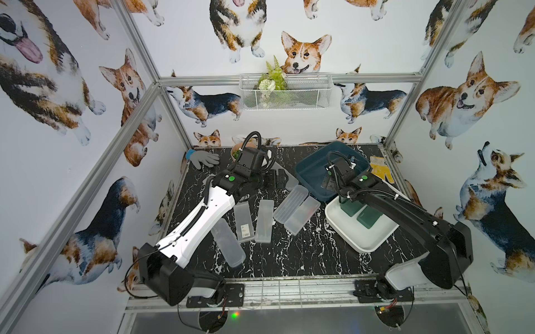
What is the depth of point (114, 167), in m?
0.65
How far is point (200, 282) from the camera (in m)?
0.55
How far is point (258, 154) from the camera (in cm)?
58.2
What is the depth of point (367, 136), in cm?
125.7
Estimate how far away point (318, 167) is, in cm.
115.9
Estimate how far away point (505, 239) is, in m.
0.63
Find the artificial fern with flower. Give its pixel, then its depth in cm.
(271, 85), 83.2 cm
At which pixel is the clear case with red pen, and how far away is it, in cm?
(309, 205), 97.1 cm
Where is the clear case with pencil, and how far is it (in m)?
(264, 223), 0.927 m
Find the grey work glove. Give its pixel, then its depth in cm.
(198, 157), 118.6 cm
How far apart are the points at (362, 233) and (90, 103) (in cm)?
107.7
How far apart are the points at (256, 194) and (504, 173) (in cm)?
90.6
